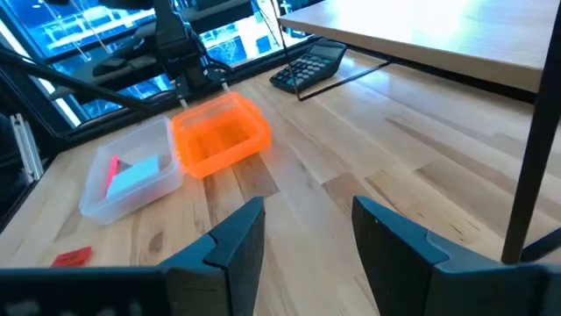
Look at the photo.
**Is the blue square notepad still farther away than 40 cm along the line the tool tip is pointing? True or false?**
False.

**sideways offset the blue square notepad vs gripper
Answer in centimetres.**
About 22.5 cm left.

